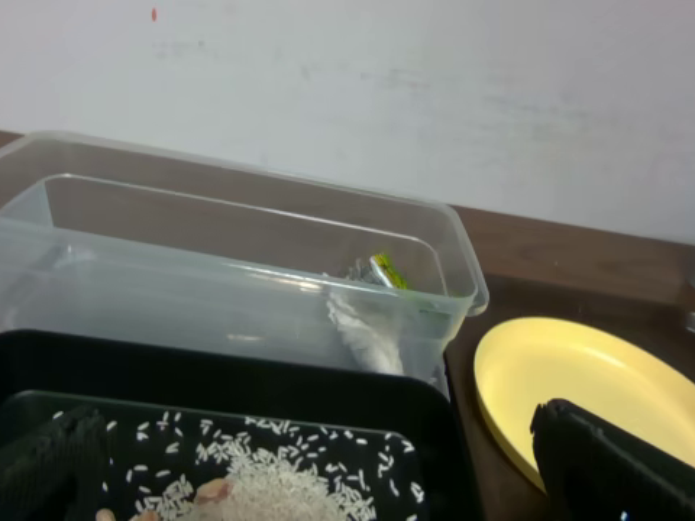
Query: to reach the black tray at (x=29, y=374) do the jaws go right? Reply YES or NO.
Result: NO
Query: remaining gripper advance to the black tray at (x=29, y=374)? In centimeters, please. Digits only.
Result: 14.1
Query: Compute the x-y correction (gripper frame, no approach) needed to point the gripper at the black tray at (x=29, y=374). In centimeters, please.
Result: left by 16.6 / down by 10.4
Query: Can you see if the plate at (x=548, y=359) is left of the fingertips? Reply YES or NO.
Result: NO
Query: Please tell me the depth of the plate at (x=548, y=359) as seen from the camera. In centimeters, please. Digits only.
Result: 37.5
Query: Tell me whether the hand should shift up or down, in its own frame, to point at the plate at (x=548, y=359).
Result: down
